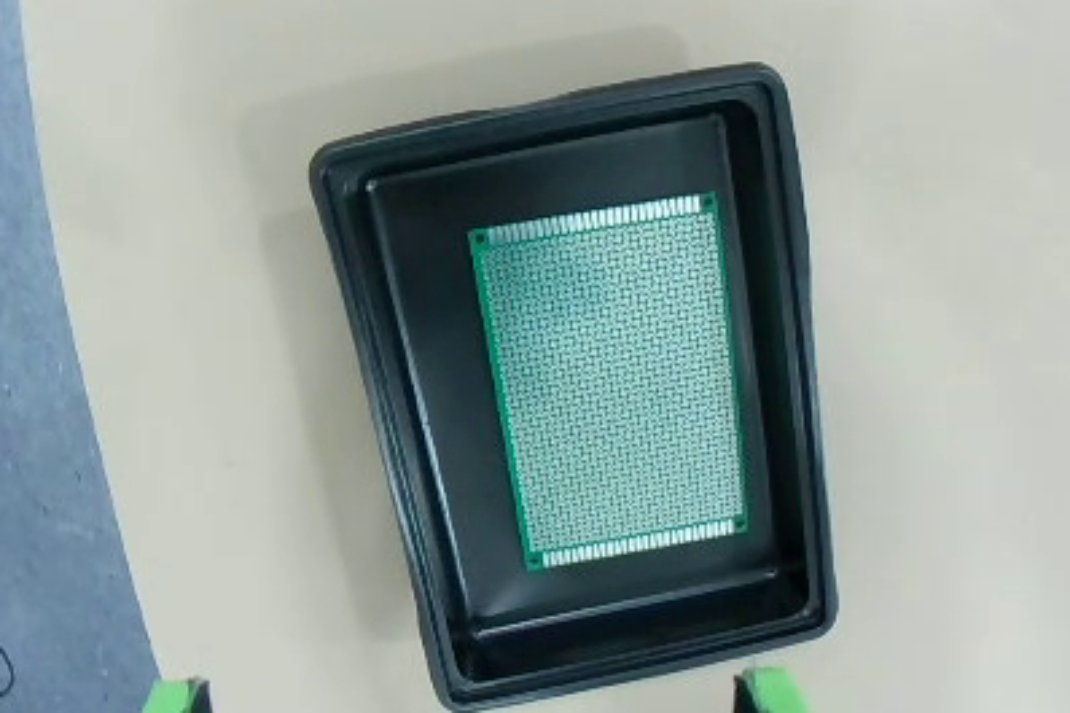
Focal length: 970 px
Would you say the green board at [600, 302] is wider than 3 centimetres? (yes/no)
=> yes
Can you tell whether the black tray at [512, 633] is broader than 7 centimetres? (yes/no)
=> yes
